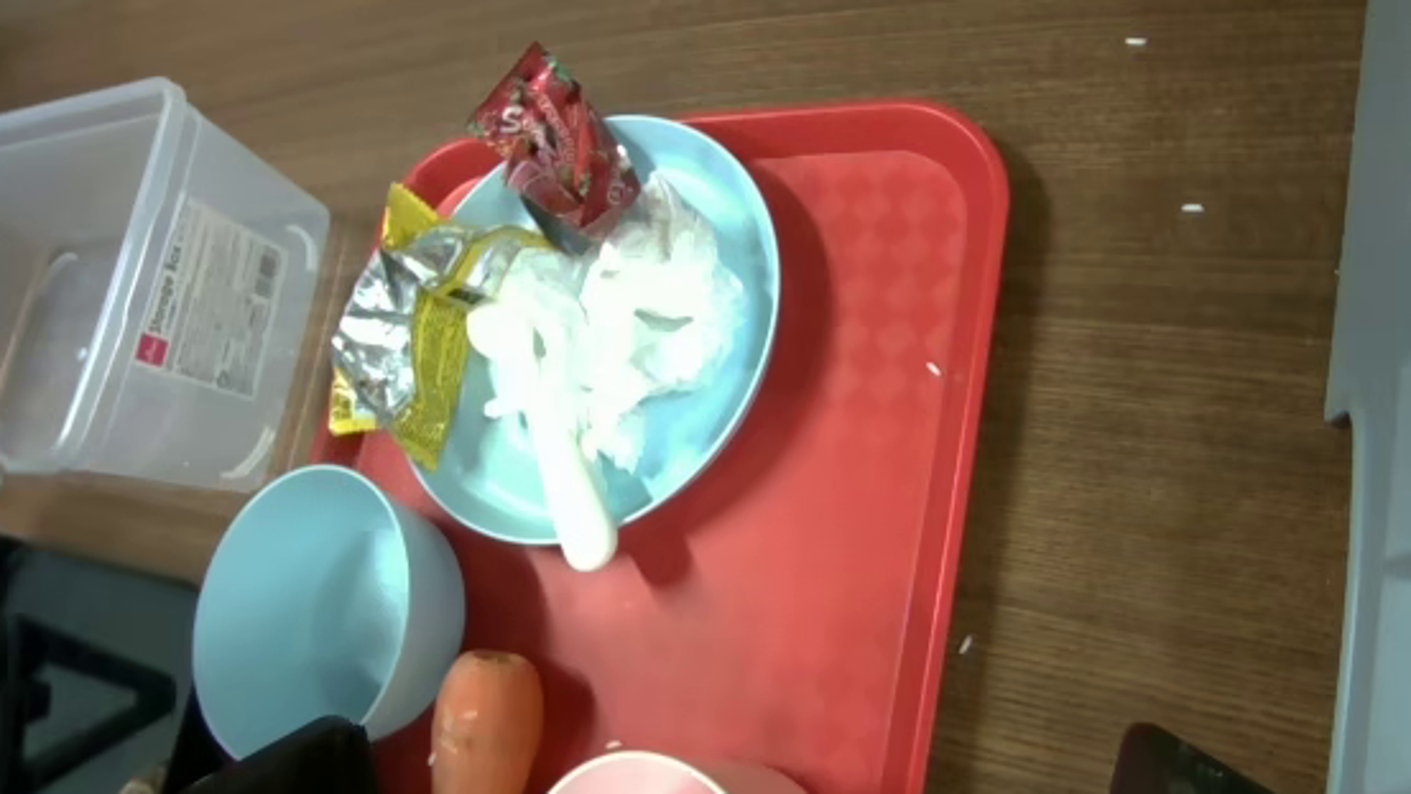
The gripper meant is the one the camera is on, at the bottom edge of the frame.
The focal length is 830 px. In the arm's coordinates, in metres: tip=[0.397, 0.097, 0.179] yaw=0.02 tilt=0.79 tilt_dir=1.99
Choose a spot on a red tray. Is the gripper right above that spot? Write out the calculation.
Red tray: pixel (746, 647)
Spot straight below the gripper: (951, 720)
Error right in the image ≈ -0.071 m
Error up in the image ≈ 0.024 m
Image right, in the arm's axes = (cos(yaw), sin(yaw)) = (cos(0.02), sin(0.02)) = (1.000, 0.020)
Image up, in the arm's axes = (-sin(yaw), cos(yaw)) = (-0.020, 1.000)
Move = error right × image right + error up × image up = -0.071 × (1.000, 0.020) + 0.024 × (-0.020, 1.000) = (-0.071, 0.023) m
New position = tip + move = (0.397, 0.097) + (-0.071, 0.023) = (0.326, 0.120) m
Length of the move = √((-0.071)² + 0.023²) = 0.075 m
Lined up (within 0.02 m)? 0.075 ≥ 0.02, so no
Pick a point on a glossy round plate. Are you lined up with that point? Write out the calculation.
Glossy round plate: pixel (483, 488)
Spot straight below the gripper: (951, 720)
Error right in the image ≈ -0.189 m
Error up in the image ≈ 0.092 m
Image right, in the arm's axes = (cos(yaw), sin(yaw)) = (cos(0.02), sin(0.02)) = (1.000, 0.020)
Image up, in the arm's axes = (-sin(yaw), cos(yaw)) = (-0.020, 1.000)
Move = error right × image right + error up × image up = -0.189 × (1.000, 0.020) + 0.092 × (-0.020, 1.000) = (-0.191, 0.088) m
New position = tip + move = (0.397, 0.097) + (-0.191, 0.088) = (0.206, 0.185) m
Length of the move = √((-0.191)² + 0.088²) = 0.210 m
Lined up (within 0.02 m)? 0.210 ≥ 0.02, so no
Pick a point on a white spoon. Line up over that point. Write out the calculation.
White spoon: pixel (496, 322)
Spot straight below the gripper: (951, 720)
Error right in the image ≈ -0.174 m
Error up in the image ≈ 0.157 m
Image right, in the arm's axes = (cos(yaw), sin(yaw)) = (cos(0.02), sin(0.02)) = (1.000, 0.020)
Image up, in the arm's axes = (-sin(yaw), cos(yaw)) = (-0.020, 1.000)
Move = error right × image right + error up × image up = -0.174 × (1.000, 0.020) + 0.157 × (-0.020, 1.000) = (-0.177, 0.154) m
New position = tip + move = (0.397, 0.097) + (-0.177, 0.154) = (0.220, 0.251) m
Length of the move = √((-0.177)² + 0.154²) = 0.235 m
Lined up before moving (within 0.02 m)? 0.235 ≥ 0.02, so no
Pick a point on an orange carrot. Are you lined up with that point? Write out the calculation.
Orange carrot: pixel (491, 700)
Spot straight below the gripper: (951, 720)
Error right in the image ≈ -0.153 m
Error up in the image ≈ 0.005 m
Image right, in the arm's axes = (cos(yaw), sin(yaw)) = (cos(0.02), sin(0.02)) = (1.000, 0.020)
Image up, in the arm's axes = (-sin(yaw), cos(yaw)) = (-0.020, 1.000)
Move = error right × image right + error up × image up = -0.153 × (1.000, 0.020) + 0.005 × (-0.020, 1.000) = (-0.153, 0.002) m
New position = tip + move = (0.397, 0.097) + (-0.153, 0.002) = (0.244, 0.099) m
Length of the move = √((-0.153)² + 0.002²) = 0.153 m
Lined up (within 0.02 m)? 0.153 ≥ 0.02, so no
